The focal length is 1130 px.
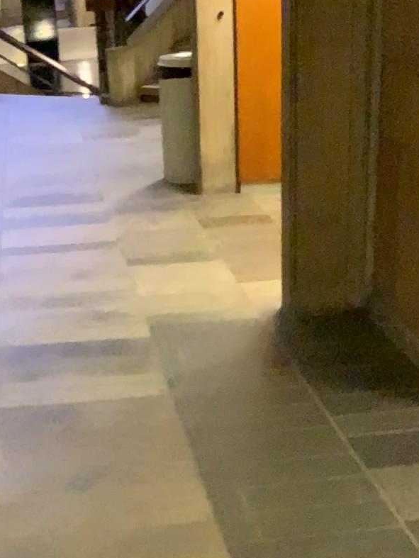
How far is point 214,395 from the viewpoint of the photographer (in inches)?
146

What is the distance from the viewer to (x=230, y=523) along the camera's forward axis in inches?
112

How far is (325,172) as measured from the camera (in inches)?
172

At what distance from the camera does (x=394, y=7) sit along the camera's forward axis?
157 inches

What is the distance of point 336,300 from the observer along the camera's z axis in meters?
4.49

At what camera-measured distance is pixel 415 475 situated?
310 centimetres

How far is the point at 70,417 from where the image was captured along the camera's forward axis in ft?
11.7

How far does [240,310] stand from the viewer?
4.57 metres
